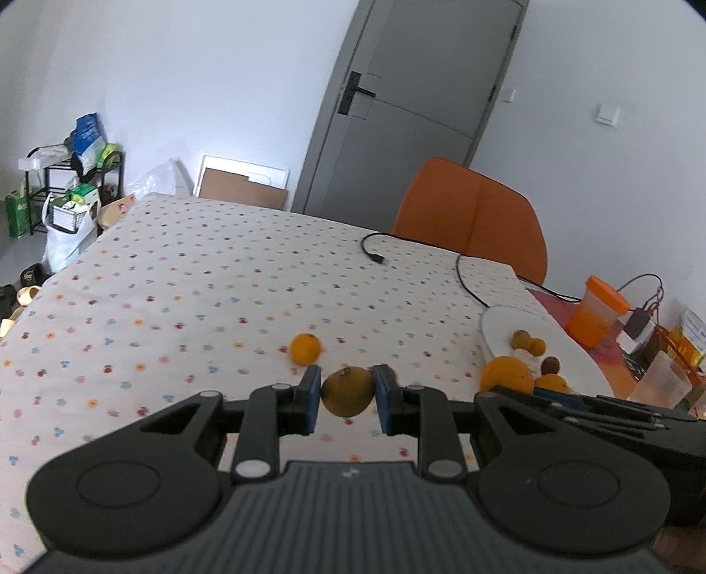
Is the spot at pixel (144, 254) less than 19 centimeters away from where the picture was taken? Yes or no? No
